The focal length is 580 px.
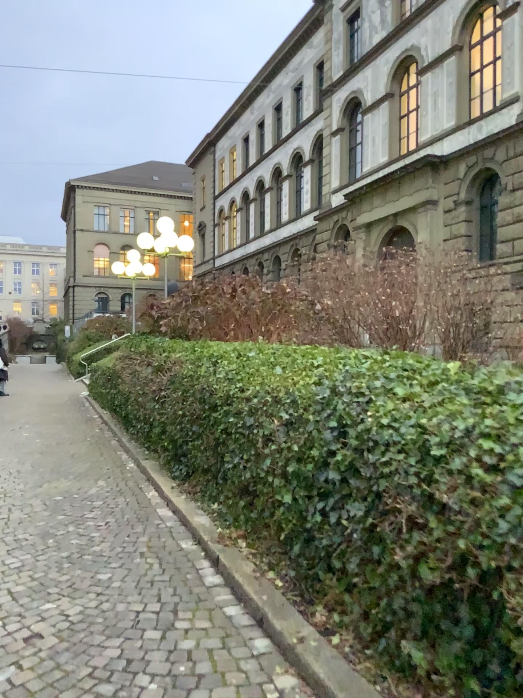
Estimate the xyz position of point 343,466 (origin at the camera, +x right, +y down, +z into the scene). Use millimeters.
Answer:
(424, 639, 2955)

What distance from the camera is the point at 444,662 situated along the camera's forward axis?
208 centimetres

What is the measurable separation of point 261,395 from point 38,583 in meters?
1.84

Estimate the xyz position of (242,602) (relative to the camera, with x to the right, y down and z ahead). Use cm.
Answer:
(-10, 143, 317)

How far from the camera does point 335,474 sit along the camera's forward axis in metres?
2.99

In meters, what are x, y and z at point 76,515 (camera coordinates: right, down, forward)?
(-1.51, 1.43, 4.74)

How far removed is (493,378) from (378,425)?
0.57m

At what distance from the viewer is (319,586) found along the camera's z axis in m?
3.05

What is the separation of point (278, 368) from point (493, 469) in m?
2.34

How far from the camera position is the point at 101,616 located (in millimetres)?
3051

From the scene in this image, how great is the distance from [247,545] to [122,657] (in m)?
1.26

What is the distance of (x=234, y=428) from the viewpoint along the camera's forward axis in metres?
4.41

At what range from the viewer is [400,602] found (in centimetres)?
238

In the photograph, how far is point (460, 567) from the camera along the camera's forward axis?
6.77 feet

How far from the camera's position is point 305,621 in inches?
112

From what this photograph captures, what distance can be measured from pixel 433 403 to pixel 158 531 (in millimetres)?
2579

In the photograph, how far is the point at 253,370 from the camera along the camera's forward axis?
4.64 metres

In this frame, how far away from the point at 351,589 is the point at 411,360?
1341 millimetres
